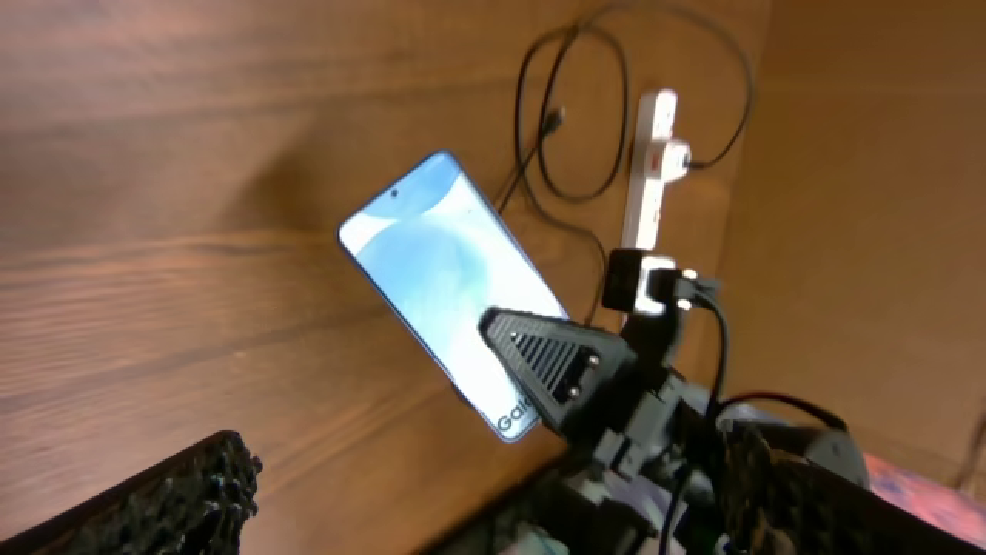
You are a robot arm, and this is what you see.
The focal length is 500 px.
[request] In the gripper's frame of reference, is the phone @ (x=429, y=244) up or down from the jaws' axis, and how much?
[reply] down by 2.7 cm
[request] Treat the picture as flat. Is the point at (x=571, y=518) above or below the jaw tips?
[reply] below
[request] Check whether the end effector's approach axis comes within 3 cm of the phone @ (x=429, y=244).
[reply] no
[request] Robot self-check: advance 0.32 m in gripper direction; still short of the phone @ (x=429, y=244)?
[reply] no
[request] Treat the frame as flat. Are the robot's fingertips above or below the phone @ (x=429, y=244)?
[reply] below
